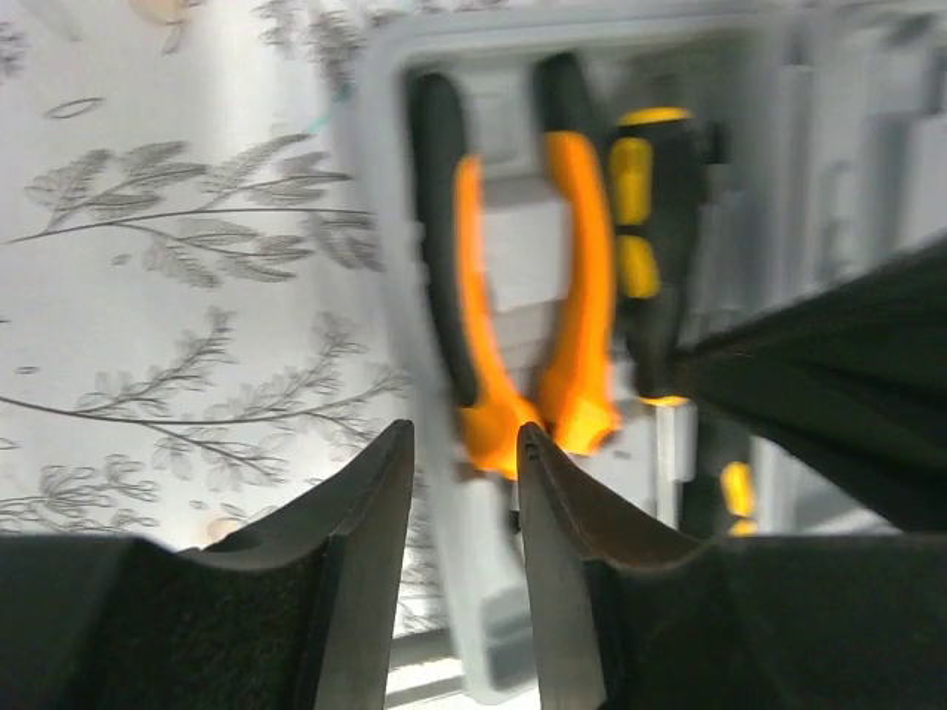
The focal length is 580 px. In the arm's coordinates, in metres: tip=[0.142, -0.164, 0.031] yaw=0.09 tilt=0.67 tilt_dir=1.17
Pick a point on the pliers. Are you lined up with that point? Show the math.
Pliers: pixel (573, 406)
Where the gripper would land, going straight down: (433, 402)
Error right in the picture: about 0.035 m
Error up in the picture: about 0.002 m
Picture right, in the arm's axes = (cos(yaw), sin(yaw)) = (cos(0.09), sin(0.09)) = (0.996, 0.090)
Picture up, in the arm's axes = (-sin(yaw), cos(yaw)) = (-0.090, 0.996)
Move = error right * picture right + error up * picture up = 0.035 * (0.996, 0.090) + 0.002 * (-0.090, 0.996) = (0.035, 0.005) m
Goal = tip + move = (0.142, -0.164) + (0.035, 0.005) = (0.177, -0.159) m
Length of the move = sqrt(0.035^2 + 0.005^2) = 0.035 m
Lined up (within 0.02 m)? 0.035 >= 0.02, so no
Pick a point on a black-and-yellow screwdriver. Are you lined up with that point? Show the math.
Black-and-yellow screwdriver: pixel (656, 166)
Where the gripper would land, going straight down: (433, 402)
Error right in the picture: about 0.056 m
Error up in the picture: about 0.067 m
Picture right, in the arm's axes = (cos(yaw), sin(yaw)) = (cos(0.09), sin(0.09)) = (0.996, 0.090)
Picture up, in the arm's axes = (-sin(yaw), cos(yaw)) = (-0.090, 0.996)
Move = error right * picture right + error up * picture up = 0.056 * (0.996, 0.090) + 0.067 * (-0.090, 0.996) = (0.050, 0.072) m
Goal = tip + move = (0.142, -0.164) + (0.050, 0.072) = (0.192, -0.092) m
Length of the move = sqrt(0.050^2 + 0.072^2) = 0.088 m
Lined up (within 0.02 m)? 0.088 >= 0.02, so no
